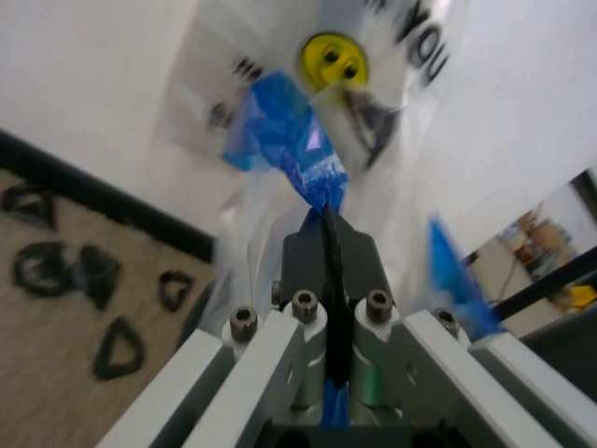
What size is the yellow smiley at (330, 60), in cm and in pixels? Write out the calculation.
Physical size ≈ 8.2 cm
Opposite edges: (301, 63), (365, 57)
Apparent size = √((365 - 301)² + (63 - 57)²) = 64 px
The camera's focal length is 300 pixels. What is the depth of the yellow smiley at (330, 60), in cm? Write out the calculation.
Distance = focal length × physical size / apparent size = 300 × 8.2 / 64 = 38.4 cm
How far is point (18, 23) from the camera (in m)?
0.32
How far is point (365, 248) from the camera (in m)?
0.11
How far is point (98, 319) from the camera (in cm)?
41.3
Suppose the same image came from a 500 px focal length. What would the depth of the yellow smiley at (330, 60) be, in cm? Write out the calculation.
Distance = focal length × physical size / apparent size = 500 × 8.2 / 64 = 64.1 cm
